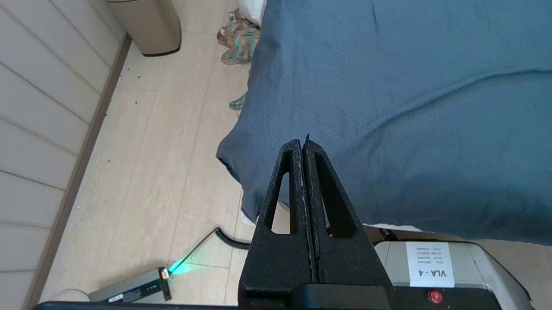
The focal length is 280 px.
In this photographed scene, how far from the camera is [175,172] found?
0.943m

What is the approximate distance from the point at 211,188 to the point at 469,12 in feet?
2.582

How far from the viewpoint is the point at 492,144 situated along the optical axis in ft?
1.280

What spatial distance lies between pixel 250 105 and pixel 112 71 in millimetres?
801

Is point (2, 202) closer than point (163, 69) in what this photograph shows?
Yes

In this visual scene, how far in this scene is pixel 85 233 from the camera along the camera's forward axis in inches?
34.31

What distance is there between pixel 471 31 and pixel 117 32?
105.5 centimetres

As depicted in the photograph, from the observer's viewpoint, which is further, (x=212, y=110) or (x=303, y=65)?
(x=212, y=110)

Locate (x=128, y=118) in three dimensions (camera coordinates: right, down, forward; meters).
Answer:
(-0.537, -0.149, 1.009)

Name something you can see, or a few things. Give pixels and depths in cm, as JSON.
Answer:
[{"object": "power box", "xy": [129, 290], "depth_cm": 78.6}]

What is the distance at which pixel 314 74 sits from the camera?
41.2 cm

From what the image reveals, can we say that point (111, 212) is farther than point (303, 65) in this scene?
Yes

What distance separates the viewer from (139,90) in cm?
105.0

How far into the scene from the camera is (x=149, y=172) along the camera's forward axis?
941 millimetres

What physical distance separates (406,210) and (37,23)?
87.7cm

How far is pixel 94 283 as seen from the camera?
2.717ft

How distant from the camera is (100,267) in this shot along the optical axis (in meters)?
0.842

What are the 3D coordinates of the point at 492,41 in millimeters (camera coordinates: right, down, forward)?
(341, -186, 441)
